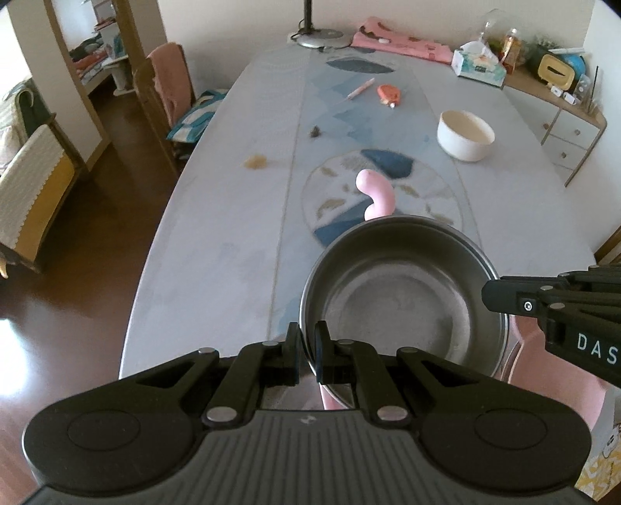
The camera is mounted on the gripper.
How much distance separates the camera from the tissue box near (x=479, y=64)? about 60.7 centimeters
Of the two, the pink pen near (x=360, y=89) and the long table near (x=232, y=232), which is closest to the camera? the long table
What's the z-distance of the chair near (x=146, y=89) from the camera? about 74.0 centimeters
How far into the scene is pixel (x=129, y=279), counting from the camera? about 118.5 centimeters
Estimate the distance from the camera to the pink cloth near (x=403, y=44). about 76.8 centimeters
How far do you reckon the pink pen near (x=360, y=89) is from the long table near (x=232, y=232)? about 45.5 centimeters
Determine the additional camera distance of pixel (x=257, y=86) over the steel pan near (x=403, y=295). about 42.5 centimeters
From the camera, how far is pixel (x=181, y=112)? about 98.1 centimeters
